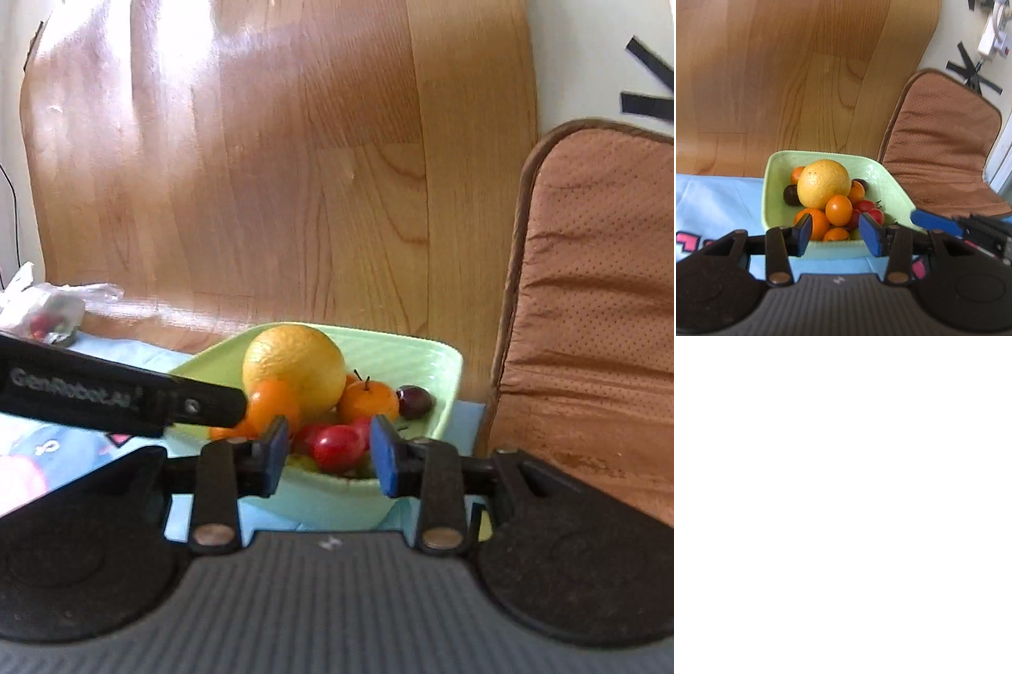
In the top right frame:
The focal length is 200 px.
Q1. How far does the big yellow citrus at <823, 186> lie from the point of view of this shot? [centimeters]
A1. The camera is 20.9 cm from the big yellow citrus at <823, 186>.

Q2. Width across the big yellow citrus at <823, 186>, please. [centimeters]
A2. Maybe 4.4 cm.

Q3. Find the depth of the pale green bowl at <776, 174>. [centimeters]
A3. Roughly 25.4 cm from the viewpoint.

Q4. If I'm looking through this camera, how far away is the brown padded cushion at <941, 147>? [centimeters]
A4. It's about 38.9 cm away.

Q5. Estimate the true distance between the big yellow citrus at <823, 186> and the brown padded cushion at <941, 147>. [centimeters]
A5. Just about 30.5 cm.

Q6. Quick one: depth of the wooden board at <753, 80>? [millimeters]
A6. The depth is 245 mm.

